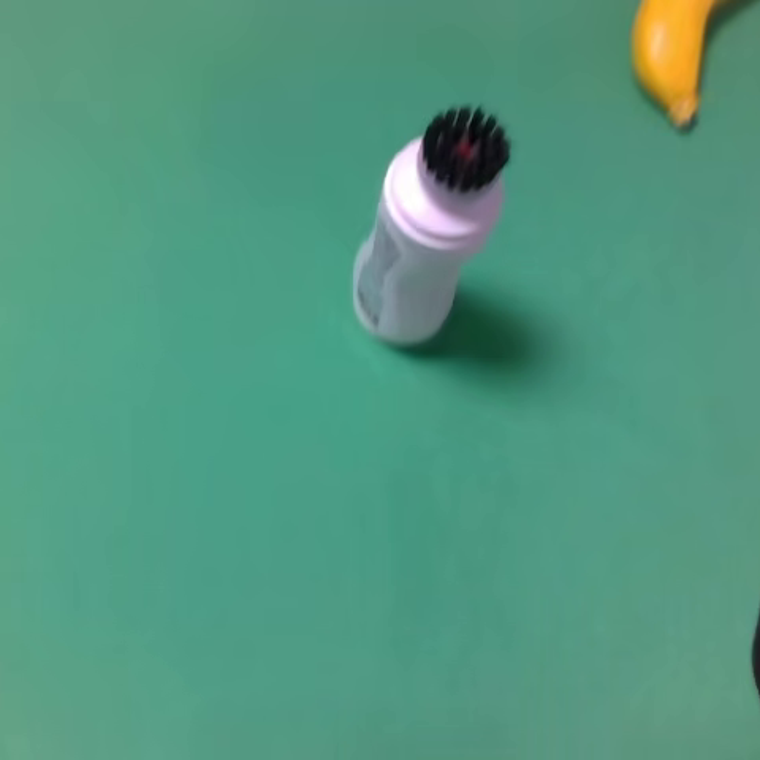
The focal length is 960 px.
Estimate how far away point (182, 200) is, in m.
0.449
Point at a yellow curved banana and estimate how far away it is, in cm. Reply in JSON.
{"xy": [668, 32], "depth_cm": 46.2}
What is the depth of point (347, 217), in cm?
45.1
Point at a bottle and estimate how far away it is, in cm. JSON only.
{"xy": [439, 205], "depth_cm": 31.6}
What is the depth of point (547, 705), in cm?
39.8
